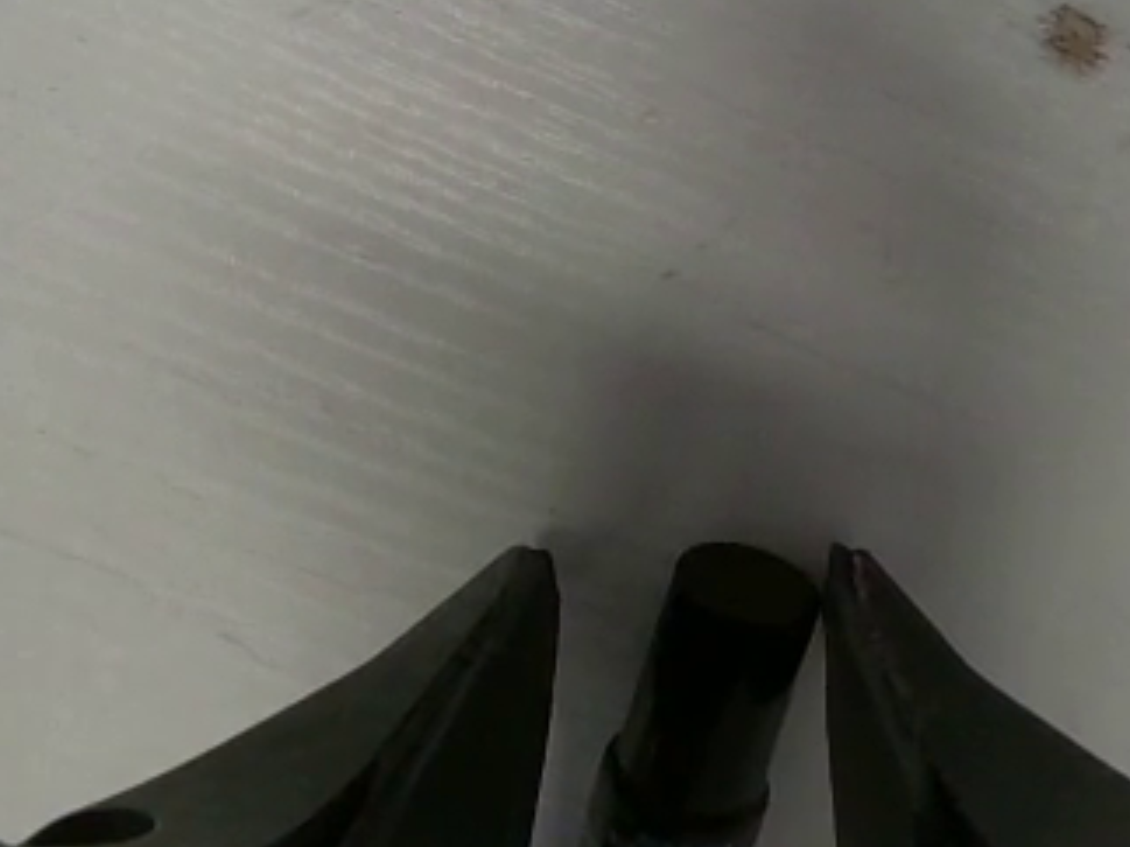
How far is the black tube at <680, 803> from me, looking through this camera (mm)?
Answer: Approximately 142 mm
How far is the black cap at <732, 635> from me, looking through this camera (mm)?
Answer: Approximately 135 mm
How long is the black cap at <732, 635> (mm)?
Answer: Approximately 29 mm
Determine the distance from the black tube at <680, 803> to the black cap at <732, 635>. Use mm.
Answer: Approximately 21 mm
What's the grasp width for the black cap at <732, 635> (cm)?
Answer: Approximately 1.5 cm
